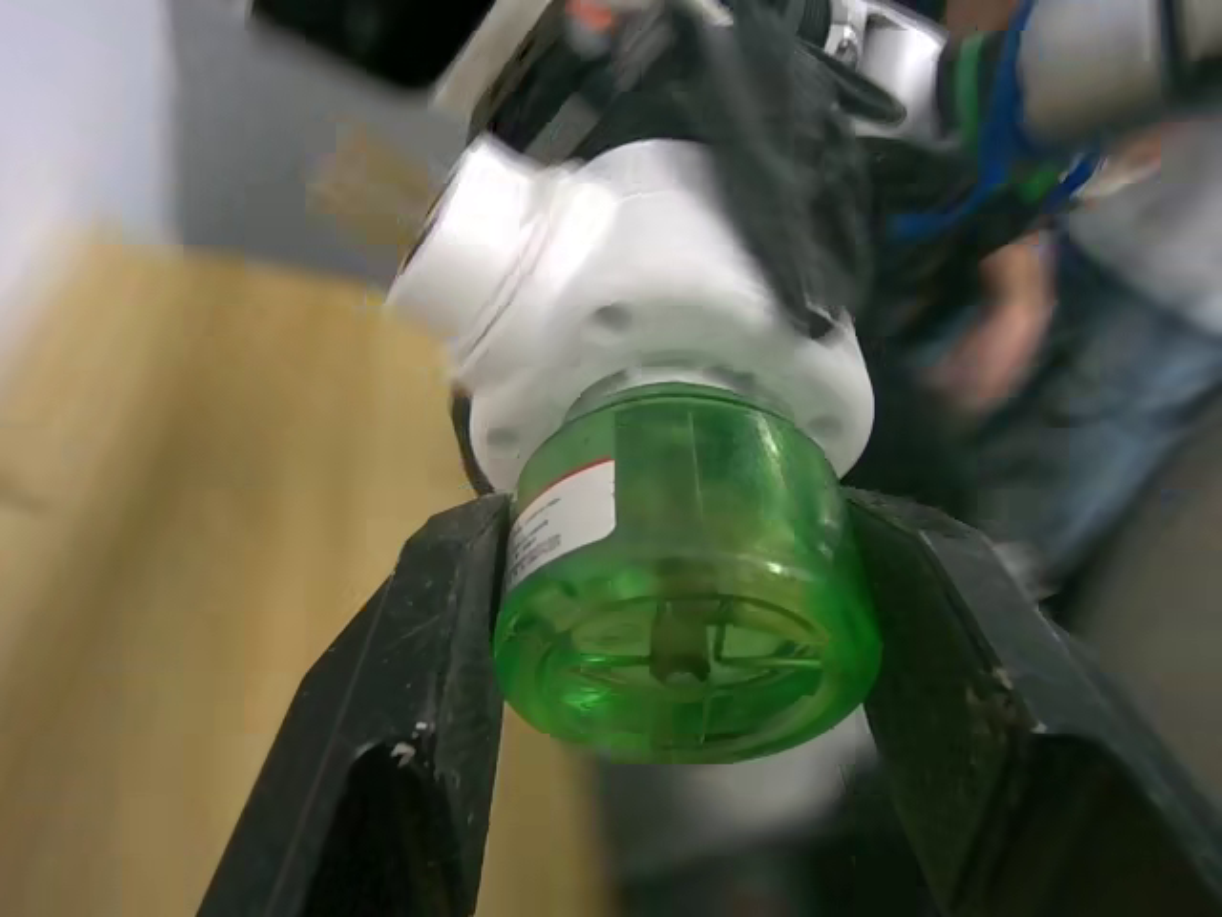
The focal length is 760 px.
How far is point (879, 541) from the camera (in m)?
0.081
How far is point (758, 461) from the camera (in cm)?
8.5
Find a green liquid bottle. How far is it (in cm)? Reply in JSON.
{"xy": [684, 619], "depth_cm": 7.2}
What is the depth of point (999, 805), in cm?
6.0
